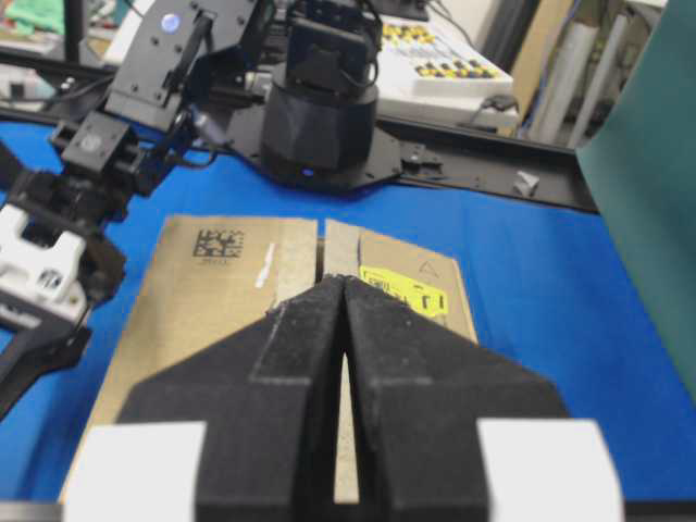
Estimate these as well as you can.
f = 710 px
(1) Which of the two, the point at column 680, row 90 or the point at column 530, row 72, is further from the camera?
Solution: point at column 530, row 72
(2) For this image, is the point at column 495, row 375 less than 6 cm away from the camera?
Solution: no
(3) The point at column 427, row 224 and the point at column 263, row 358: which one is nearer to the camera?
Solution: point at column 263, row 358
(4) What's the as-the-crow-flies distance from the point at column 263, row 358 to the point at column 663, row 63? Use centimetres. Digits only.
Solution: 79.0
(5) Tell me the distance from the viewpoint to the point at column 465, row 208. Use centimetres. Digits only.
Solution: 79.9
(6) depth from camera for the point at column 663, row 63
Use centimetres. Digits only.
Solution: 76.7
